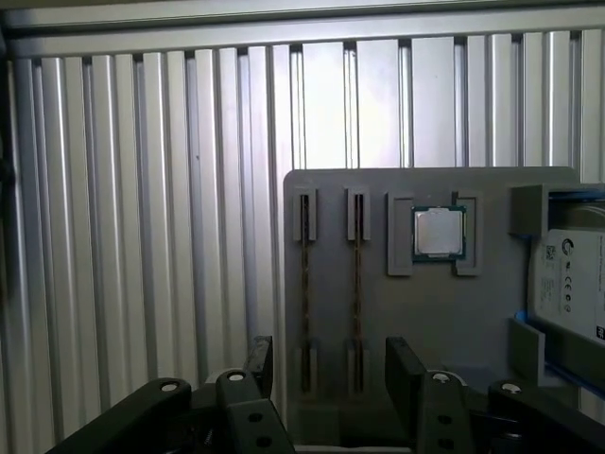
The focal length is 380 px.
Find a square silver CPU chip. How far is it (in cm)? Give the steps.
Pixel: (440, 240)
Edge pixels: (439, 207), (439, 259)
Size in the image = 259 - 207 = 52 px
Real size: about 3.5 cm
Distance = focal length * real size / size in the image = 380 * 3.5 / 52 = 25.6 cm
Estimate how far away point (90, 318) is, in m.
0.290
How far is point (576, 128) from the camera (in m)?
0.262
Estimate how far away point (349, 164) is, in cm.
27.1
